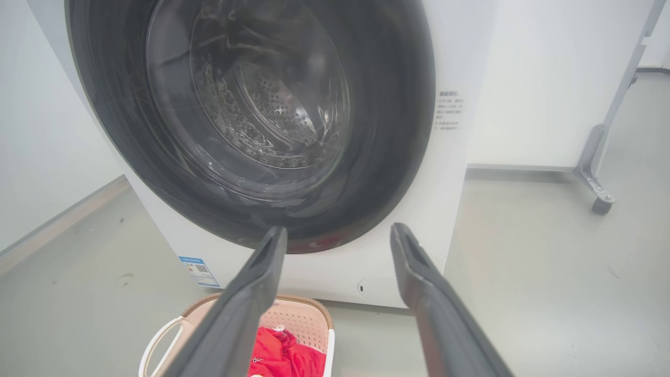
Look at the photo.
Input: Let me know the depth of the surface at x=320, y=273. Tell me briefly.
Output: I'd say 19.8 inches.
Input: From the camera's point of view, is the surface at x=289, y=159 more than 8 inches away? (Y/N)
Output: Y
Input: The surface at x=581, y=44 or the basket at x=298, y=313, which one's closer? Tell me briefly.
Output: The basket at x=298, y=313.
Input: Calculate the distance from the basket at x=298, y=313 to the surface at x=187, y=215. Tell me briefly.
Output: They're about 9.9 inches apart.
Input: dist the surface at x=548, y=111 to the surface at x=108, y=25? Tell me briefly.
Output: Approximately 39.5 inches.
